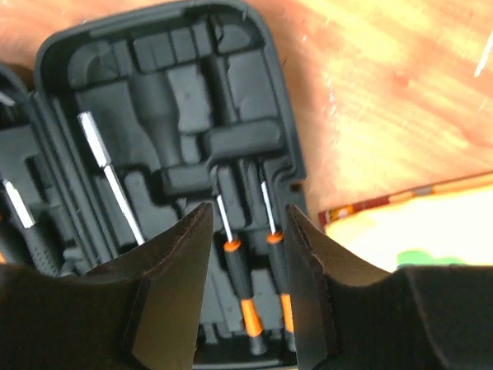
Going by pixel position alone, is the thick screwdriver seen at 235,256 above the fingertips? No.
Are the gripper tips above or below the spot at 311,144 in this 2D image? Below.
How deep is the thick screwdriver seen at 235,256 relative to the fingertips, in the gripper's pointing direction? Around 0.014 m.
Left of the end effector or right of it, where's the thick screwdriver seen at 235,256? Left.
